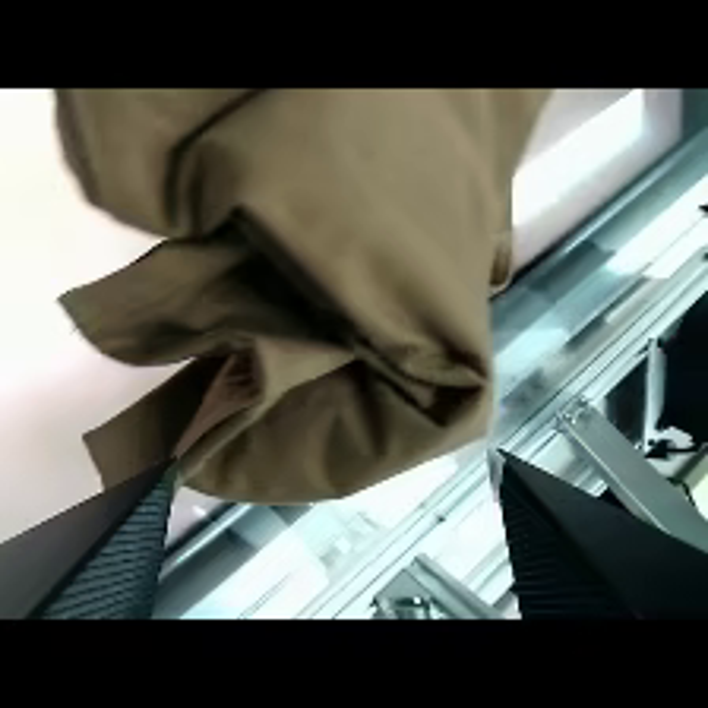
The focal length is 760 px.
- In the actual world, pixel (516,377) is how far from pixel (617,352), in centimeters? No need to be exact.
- about 13 cm
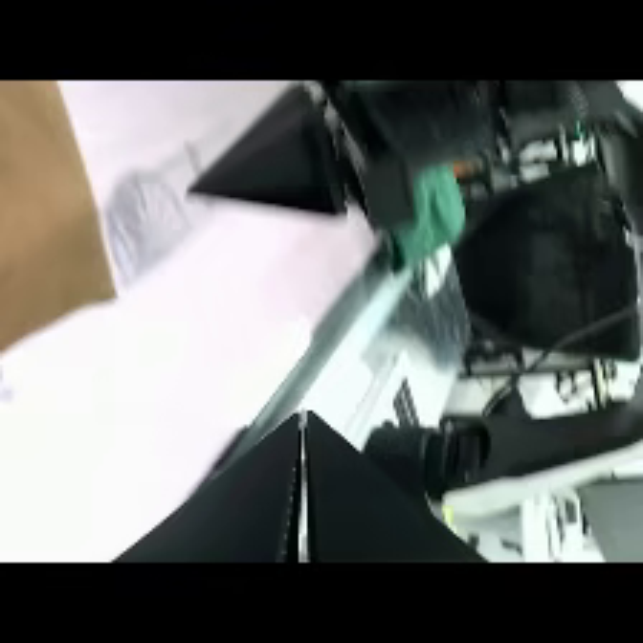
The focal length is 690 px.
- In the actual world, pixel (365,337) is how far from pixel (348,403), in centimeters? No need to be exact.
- about 10 cm
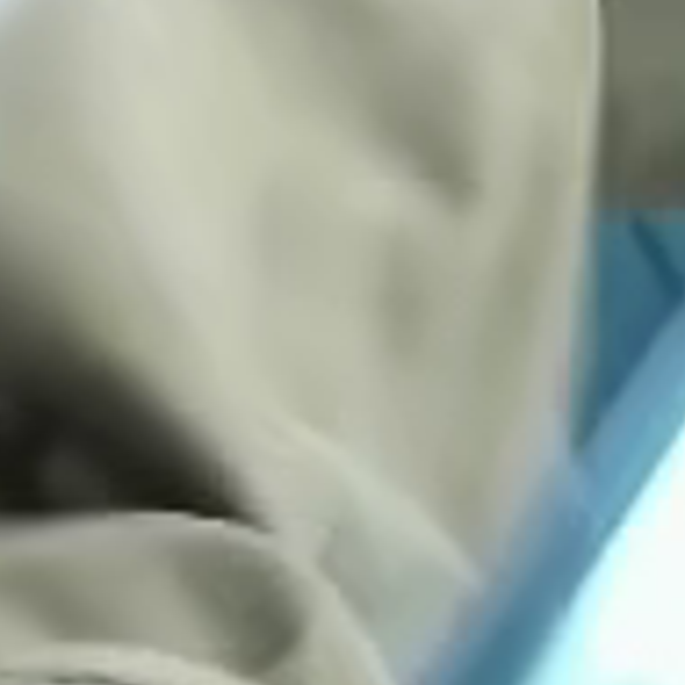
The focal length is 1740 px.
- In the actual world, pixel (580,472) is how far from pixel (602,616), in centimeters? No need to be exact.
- about 7 cm
